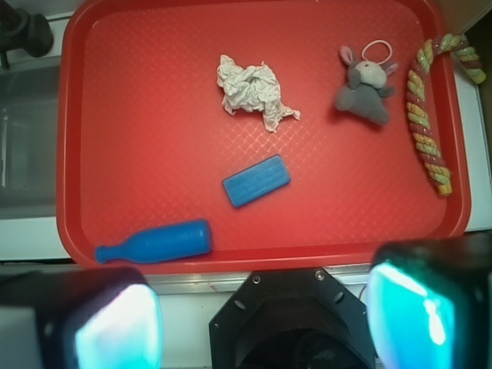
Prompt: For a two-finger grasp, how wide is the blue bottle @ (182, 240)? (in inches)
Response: 1.2 in

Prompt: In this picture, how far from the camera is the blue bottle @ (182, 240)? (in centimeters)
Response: 25.6 cm

